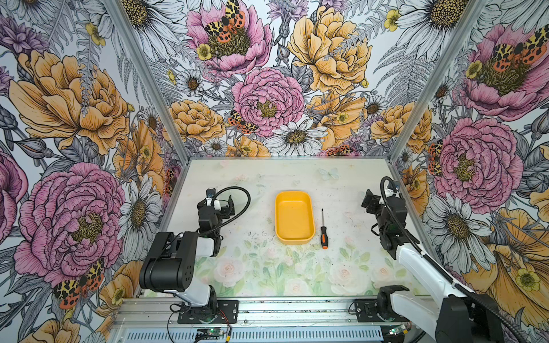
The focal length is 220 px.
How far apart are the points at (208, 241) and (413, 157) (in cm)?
104.1
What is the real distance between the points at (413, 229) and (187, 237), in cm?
94.0
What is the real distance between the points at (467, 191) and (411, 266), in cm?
44.9
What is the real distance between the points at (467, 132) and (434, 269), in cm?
57.1
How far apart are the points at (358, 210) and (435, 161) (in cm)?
38.9
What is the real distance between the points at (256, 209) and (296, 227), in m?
0.210
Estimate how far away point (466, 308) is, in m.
0.409
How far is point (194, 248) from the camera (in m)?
0.514
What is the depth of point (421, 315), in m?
0.525
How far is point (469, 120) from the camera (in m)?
0.777
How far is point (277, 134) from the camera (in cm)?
116.1
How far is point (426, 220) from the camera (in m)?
1.005
